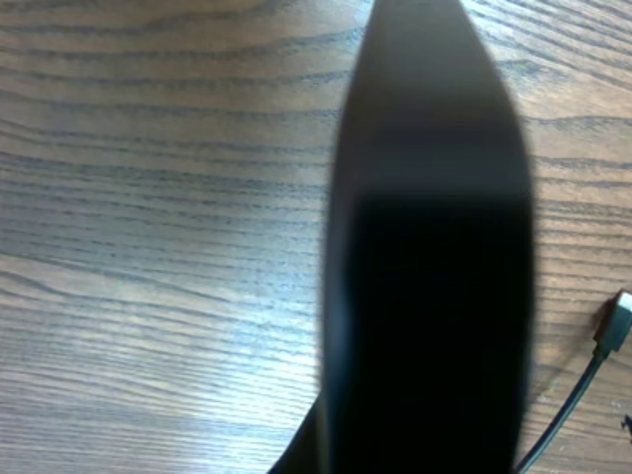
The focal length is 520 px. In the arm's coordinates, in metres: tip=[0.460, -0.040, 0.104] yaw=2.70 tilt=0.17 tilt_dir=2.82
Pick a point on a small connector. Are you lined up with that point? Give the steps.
Small connector: at (615, 323)
Going straight down, the gripper lands at: (328, 170)
Offset right in the picture ≈ 0.129 m
Offset up in the picture ≈ -0.081 m
Picture right, in the arm's axes = (cos(yaw), sin(yaw)) = (cos(2.70), sin(2.70)) = (-0.904, 0.427)
Picture up, in the arm's axes = (-sin(yaw), cos(yaw)) = (-0.427, -0.904)
Move = offset right × picture right + offset up × picture up = 0.129 × (-0.904, 0.427) + (-0.081) × (-0.427, -0.904) = (-0.082, 0.128) m
Target = tip + move = (0.460, -0.040) + (-0.082, 0.128) = (0.378, 0.088) m
Distance to move = √((-0.082)² + 0.128²) = 0.152 m
Lined up (within 0.02 m)? 0.152 ≥ 0.02, so no
